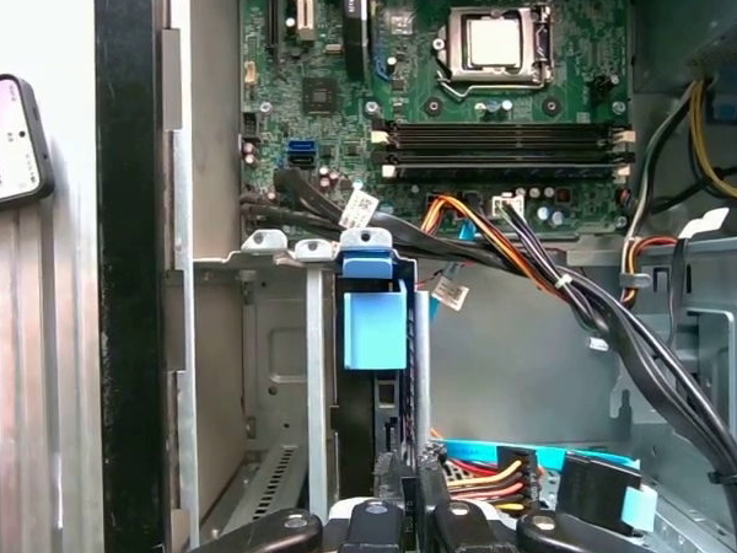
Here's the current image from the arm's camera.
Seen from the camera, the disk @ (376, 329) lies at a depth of 16.4 centimeters.
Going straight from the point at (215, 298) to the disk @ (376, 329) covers 12.7 centimeters.
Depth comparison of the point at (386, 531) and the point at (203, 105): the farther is the point at (203, 105).
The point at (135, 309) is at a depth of 14.7 centimeters.
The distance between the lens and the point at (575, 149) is 29.6 centimeters.
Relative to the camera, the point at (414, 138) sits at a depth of 29.5 centimeters.
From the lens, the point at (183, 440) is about 15.4 centimeters away.
